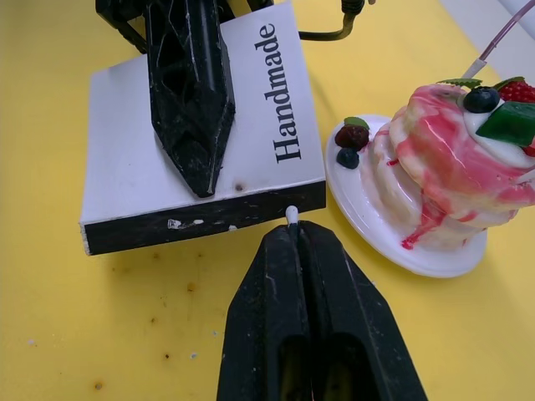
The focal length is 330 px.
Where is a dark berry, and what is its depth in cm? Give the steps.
Pixel: (348, 156)
Edge pixels: (337, 154), (359, 160)
Size in the image = sqrt((359 - 337)^2 + (160 - 154)^2) = 23 px
True size: about 1.3 cm
Depth = focal length * true size / size in the image = 330 * 1.3 / 23 = 18.7 cm
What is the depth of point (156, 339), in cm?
12.9
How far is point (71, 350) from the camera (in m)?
0.117
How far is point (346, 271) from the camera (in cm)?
7.1
